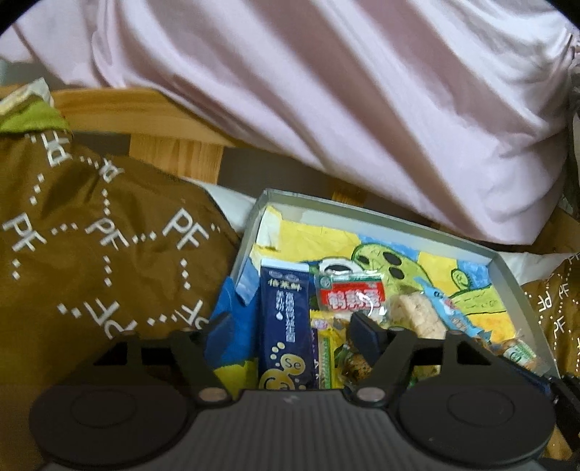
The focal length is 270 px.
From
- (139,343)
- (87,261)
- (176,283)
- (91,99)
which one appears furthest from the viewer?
(91,99)

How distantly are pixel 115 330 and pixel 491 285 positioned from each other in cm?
43.6

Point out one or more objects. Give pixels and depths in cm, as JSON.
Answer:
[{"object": "large pale pink quilt", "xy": [326, 108], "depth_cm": 25.9}]

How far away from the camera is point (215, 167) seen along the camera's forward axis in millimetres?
297

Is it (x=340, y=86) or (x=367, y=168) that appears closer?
(x=340, y=86)

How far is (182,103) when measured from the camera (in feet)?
0.811

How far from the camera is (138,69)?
0.768 feet

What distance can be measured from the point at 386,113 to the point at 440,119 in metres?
0.123

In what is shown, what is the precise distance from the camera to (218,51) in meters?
0.219

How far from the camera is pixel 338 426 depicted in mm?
49

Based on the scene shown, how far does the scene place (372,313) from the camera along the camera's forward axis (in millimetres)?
219

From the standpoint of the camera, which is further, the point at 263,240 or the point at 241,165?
the point at 241,165

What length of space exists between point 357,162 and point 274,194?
0.101 meters

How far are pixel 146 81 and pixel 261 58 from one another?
0.470ft

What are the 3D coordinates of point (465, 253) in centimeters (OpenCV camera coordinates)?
(25.0, 0.2, 32.9)

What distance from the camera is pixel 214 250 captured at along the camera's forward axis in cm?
21.9

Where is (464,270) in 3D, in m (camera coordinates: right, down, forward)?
(0.244, 0.027, 0.323)

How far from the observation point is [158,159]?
27.9cm
